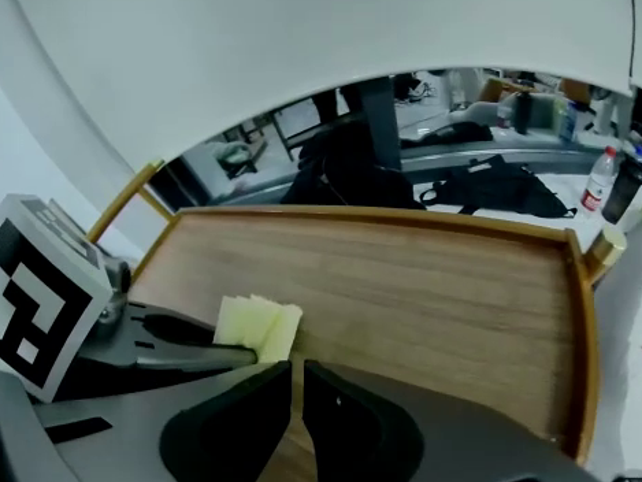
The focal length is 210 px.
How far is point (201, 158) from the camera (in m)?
1.026
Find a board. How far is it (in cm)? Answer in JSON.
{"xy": [438, 299], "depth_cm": 14.0}
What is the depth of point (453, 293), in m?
0.136
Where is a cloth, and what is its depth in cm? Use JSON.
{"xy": [258, 325], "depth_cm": 16.5}
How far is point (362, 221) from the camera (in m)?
0.211
